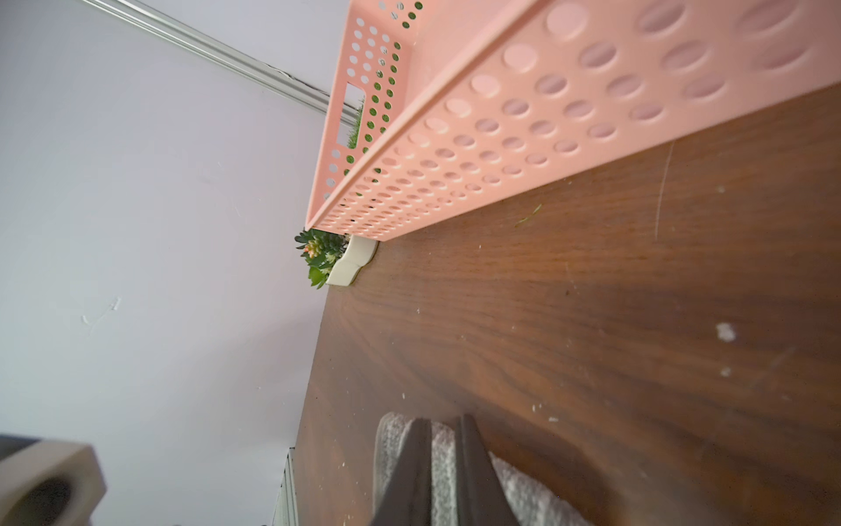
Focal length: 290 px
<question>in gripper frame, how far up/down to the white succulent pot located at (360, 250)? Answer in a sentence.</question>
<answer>Move the gripper 7.2 cm down.</answer>
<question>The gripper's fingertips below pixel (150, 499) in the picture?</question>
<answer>No.</answer>
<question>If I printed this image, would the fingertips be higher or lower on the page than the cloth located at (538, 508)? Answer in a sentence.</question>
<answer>The fingertips are higher in the image.</answer>
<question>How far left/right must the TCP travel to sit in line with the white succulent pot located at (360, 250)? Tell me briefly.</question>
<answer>Something like 9.5 cm left.</answer>
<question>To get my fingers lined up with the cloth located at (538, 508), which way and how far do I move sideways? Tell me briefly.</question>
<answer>Roughly 4.0 cm right.</answer>
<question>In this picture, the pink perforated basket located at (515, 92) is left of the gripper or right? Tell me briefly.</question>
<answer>Right for the pink perforated basket located at (515, 92).</answer>
